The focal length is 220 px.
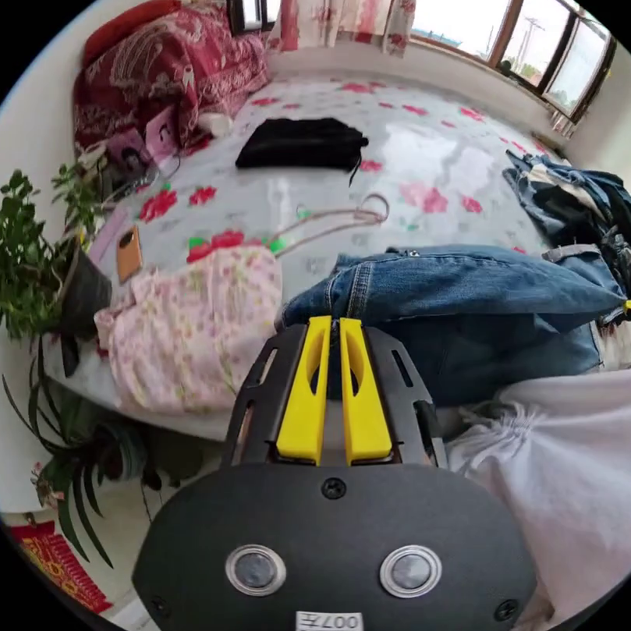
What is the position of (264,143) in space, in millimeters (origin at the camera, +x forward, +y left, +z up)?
(617, 192, 592)

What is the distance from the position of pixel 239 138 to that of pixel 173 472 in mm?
1571

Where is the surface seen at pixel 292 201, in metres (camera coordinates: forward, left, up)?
(0.573, 0.068, 0.319)

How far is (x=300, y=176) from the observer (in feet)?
2.00

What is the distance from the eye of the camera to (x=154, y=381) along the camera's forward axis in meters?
0.36

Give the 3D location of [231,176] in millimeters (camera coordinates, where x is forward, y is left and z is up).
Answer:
(629, 292, 462)

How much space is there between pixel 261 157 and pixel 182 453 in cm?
130.1

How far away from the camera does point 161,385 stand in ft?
1.18

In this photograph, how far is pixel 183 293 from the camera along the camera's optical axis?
40.8cm

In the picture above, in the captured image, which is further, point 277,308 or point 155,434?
point 155,434

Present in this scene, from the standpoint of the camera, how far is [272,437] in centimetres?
6.4

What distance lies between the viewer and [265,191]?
59.2 centimetres

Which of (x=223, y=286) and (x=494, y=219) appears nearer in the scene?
(x=223, y=286)

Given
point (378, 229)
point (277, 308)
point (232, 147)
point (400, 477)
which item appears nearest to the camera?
point (400, 477)

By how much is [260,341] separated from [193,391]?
16.4 centimetres

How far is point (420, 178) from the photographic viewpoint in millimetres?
611

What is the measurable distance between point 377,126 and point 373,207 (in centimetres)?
57.1

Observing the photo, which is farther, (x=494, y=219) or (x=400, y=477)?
(x=494, y=219)

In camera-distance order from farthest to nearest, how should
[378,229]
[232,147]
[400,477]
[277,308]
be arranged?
1. [232,147]
2. [378,229]
3. [277,308]
4. [400,477]

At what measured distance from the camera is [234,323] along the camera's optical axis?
0.38 metres

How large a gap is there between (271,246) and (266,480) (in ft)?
1.73

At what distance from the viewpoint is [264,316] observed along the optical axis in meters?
0.38

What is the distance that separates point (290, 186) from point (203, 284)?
1.317 feet
